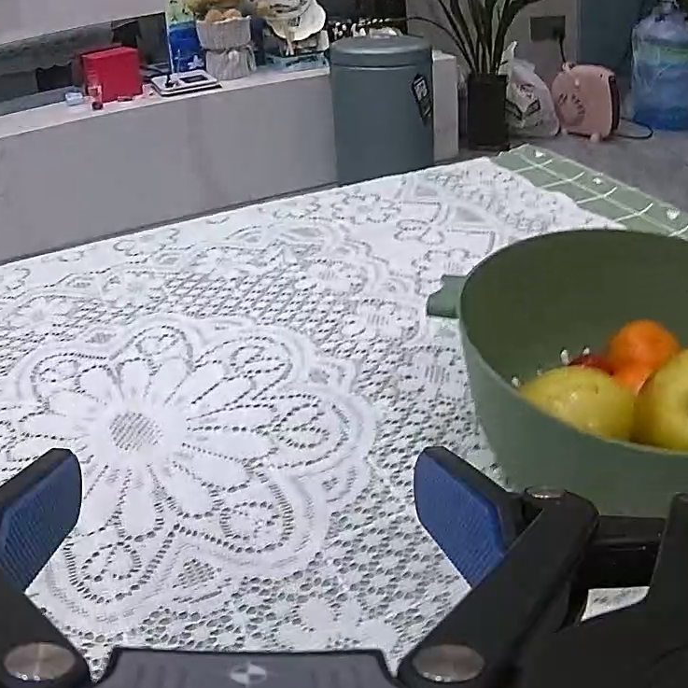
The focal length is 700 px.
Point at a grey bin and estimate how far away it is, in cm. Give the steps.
Position in the image: (385, 135)
Endpoints: (333, 110), (427, 108)
Apparent size = √((427 - 333)² + (110 - 108)²) = 94 px
Physical size ≈ 22.5 cm
Distance = focal length × physical size / apparent size = 700 × 22.5 / 94 = 167.6 cm
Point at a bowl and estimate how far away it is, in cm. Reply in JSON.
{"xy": [546, 296], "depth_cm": 36.9}
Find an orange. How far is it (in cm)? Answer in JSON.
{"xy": [644, 342], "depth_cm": 33.5}
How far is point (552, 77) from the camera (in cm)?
221.5
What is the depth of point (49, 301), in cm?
53.3
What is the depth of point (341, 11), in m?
1.907
